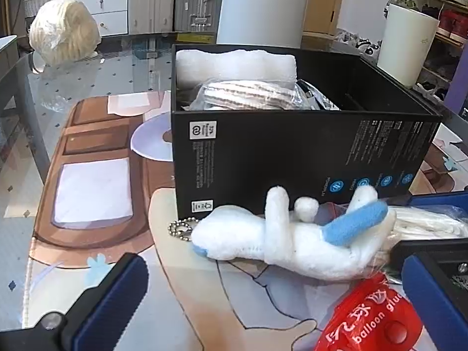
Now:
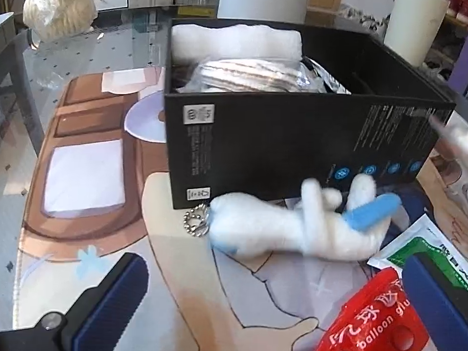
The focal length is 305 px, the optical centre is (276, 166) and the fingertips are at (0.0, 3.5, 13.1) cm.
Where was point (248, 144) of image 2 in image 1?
[247, 158]
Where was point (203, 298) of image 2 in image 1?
[206, 302]
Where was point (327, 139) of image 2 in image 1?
[320, 153]
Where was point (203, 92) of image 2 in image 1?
[206, 110]
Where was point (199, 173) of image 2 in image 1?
[203, 186]
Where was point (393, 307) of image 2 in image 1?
[383, 304]
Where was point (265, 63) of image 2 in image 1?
[262, 83]
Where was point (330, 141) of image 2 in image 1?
[323, 155]
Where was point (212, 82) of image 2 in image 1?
[215, 101]
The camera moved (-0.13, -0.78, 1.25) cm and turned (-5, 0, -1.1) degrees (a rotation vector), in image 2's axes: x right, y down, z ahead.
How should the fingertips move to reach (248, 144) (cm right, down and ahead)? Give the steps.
In image 1: (247, 158)
Lens distortion: small
With the camera's turn undone = (247, 158) rotated by (5, 0, 1.1) degrees = (247, 131)
Shift in y = 131 - 144 = -13 px
Pixels from centre = 131 - 166 = -35 px
Depth = (focal length * move down - pixels from centre * move ahead) / shift = (305 * (-0.78) - (-35) * 1.25) / (-13) = (-237.9 - (-43.75)) / (-13) = -194.15 / (-13) = 14.9 cm
Right of the camera = (x - centre x) * depth / focal length = (248 - 276) * 14.9 / 305 = -1.4 cm
Down from the camera = (y - centre y) * depth / focal length = (144 - 166) * 14.9 / 305 = -1.1 cm
From the fingertips = (right, down, depth) - fingertips = (-1.4, -1.1, 14.9) - (0.0, 3.5, 13.1) = (-1.4, -4.6, 1.8) cm
Is that point where the fingertips would close? no
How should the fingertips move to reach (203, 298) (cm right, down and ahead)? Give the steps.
In image 1: (206, 302)
Lens distortion: significant, but it mostly cancels in the depth
With the camera's turn undone = (206, 302) rotated by (5, 0, 1.1) degrees = (206, 270)
Shift in y = 270 - 298 = -28 px
Pixels from centre = 270 - 166 = 104 px
Depth = (focal length * move down - pixels from centre * move ahead) / shift = (305 * (-0.78) - 104 * 1.25) / (-28) = (-237.9 - 130) / (-28) = -367.9 / (-28) = 13.1 cm
Right of the camera ≈ -3.5 cm
Down from the camera ≈ 6.2 cm
From the fingertips = (right, down, depth) - fingertips = (-3.5, 6.2, 13.1) - (0.0, 3.5, 13.1) = (-3.5, 2.7, 0.0) cm
Is that point where the fingertips would close? no
